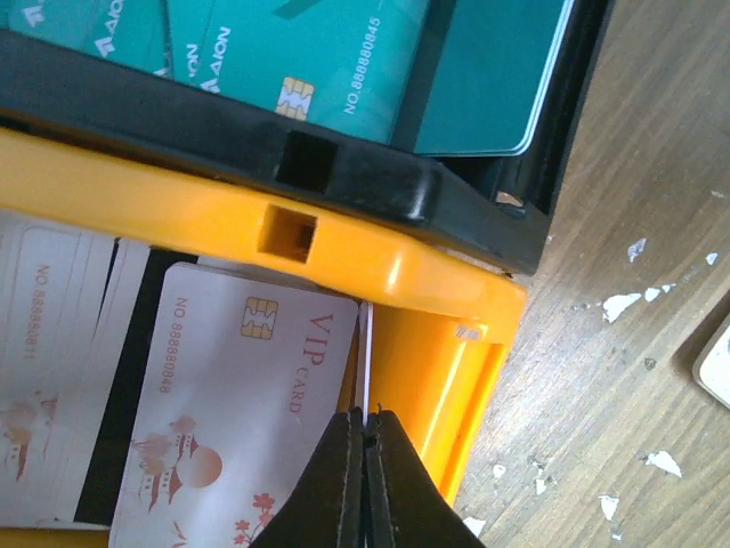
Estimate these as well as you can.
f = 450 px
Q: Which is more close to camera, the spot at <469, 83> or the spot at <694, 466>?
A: The spot at <469, 83>
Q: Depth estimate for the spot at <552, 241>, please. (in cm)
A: 14.3 cm
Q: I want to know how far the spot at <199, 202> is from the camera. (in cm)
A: 5.8 cm
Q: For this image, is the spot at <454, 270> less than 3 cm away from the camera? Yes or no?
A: No
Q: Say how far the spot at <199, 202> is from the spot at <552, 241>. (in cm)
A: 11.8 cm
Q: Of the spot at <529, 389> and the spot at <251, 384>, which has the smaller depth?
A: The spot at <251, 384>
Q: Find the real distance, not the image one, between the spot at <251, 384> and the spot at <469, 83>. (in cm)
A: 9.7 cm
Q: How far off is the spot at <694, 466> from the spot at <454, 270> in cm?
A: 14.6 cm
